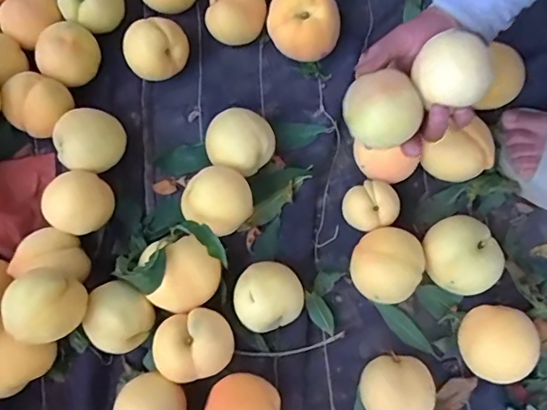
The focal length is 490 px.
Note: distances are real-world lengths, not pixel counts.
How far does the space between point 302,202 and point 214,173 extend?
105mm

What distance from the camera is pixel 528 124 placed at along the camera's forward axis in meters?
0.537

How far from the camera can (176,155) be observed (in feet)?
1.831

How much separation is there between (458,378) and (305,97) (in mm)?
345

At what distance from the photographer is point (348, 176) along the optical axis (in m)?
0.562

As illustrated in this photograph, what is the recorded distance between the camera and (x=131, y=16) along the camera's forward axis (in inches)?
23.47

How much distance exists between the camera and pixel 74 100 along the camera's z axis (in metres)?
0.541

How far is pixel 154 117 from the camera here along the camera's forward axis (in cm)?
55.6

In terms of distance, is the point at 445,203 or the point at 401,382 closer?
the point at 401,382

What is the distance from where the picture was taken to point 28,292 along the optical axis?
16.97 inches

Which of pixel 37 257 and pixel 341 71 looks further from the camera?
pixel 341 71

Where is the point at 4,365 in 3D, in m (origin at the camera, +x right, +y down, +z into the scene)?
(-0.247, 0.148, 0.460)

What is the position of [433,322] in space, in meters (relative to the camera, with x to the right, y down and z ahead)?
(0.168, 0.123, 0.517)

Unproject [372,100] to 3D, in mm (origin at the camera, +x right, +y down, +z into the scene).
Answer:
(79, -84, 389)

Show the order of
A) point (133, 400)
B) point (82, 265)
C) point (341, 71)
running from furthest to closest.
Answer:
1. point (341, 71)
2. point (82, 265)
3. point (133, 400)

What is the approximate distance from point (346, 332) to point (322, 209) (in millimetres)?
136

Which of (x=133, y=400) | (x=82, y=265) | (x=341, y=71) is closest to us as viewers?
(x=133, y=400)

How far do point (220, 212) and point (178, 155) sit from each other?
110 mm

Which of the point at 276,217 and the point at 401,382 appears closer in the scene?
the point at 401,382

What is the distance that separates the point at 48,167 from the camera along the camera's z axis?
0.554m

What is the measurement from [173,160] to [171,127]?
38mm

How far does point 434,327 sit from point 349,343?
0.091m

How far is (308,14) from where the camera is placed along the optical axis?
20.84 inches
